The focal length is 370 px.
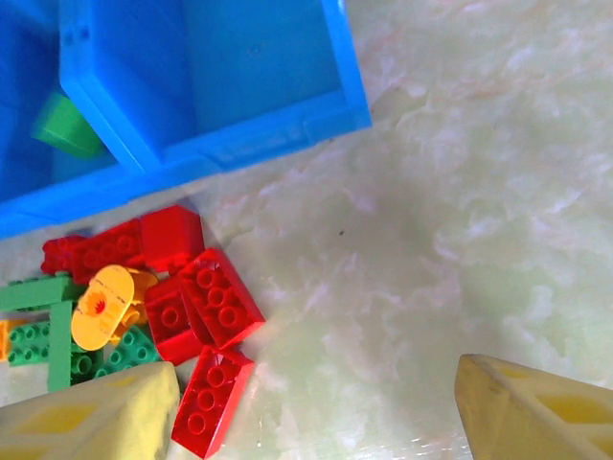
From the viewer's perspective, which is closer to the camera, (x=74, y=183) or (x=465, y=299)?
(x=465, y=299)

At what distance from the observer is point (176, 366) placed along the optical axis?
27.5 cm

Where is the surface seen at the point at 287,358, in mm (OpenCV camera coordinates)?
(-15, 88, 256)

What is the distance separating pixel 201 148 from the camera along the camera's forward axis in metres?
0.245

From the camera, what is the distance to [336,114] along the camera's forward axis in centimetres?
22.8

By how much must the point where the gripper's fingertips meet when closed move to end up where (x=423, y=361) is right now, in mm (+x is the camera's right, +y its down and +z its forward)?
(70, 46, 141)

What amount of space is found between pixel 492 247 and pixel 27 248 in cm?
38.9

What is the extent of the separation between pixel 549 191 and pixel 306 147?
0.160 m

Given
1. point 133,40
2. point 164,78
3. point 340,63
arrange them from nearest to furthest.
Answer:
point 340,63 → point 133,40 → point 164,78

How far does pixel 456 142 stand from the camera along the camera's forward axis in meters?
0.258

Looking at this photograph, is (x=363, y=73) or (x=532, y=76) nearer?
(x=532, y=76)

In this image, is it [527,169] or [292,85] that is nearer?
[527,169]

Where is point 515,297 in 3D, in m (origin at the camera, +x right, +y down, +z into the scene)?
(0.127, 0.041, 0.228)

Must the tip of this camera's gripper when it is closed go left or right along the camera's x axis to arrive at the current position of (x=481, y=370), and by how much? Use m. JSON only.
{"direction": "right", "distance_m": 0.035}

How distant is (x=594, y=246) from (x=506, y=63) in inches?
5.40

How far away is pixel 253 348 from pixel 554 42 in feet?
0.980

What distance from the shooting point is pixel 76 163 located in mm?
340

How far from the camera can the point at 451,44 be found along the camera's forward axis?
10.79 inches

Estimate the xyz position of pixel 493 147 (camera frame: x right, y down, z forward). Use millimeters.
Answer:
(125, -57, 251)

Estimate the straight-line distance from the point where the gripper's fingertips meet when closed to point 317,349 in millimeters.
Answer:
165

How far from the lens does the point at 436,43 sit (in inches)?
10.93

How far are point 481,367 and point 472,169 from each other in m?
0.199

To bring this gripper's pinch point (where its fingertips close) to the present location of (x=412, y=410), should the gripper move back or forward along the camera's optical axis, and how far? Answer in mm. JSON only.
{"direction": "forward", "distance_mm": 137}

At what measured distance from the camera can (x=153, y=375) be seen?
0.269ft

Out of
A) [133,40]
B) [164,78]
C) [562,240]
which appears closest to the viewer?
[562,240]

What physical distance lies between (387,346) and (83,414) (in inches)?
7.84

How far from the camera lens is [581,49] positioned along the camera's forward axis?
9.82 inches
